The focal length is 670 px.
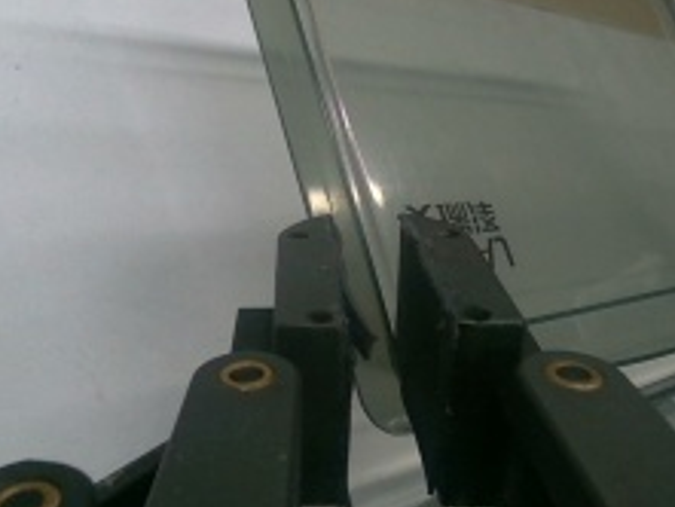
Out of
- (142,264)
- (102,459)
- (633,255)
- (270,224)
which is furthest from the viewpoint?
(633,255)

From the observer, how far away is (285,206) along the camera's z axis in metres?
0.16

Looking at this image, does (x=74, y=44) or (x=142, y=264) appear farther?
(x=74, y=44)

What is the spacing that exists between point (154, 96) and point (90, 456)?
92mm

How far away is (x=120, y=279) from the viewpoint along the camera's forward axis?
12.6cm

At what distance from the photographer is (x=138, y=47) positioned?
0.17m

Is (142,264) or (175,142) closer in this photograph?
(142,264)

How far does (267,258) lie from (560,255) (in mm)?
75

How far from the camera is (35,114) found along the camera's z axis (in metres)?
0.14

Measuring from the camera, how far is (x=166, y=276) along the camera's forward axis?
0.13 m

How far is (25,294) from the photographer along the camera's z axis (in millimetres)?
114

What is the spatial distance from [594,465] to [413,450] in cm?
7.0

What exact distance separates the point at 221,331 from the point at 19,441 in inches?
1.68

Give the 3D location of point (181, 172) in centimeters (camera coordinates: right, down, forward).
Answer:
(-3.6, -1.9, 15.1)

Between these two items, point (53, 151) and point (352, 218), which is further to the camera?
point (53, 151)

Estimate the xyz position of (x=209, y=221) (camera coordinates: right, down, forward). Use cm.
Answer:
(-2.9, -0.7, 14.6)

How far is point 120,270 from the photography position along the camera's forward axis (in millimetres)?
127

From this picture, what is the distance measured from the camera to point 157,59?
171 millimetres

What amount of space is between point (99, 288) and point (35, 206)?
0.02m

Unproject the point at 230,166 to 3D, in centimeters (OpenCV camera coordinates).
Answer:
(-2.6, -2.1, 16.0)

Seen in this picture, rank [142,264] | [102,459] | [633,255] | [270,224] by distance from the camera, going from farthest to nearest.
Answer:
[633,255] > [270,224] > [142,264] > [102,459]

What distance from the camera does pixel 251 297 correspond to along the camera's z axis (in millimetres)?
139

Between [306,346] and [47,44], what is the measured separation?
0.12 m
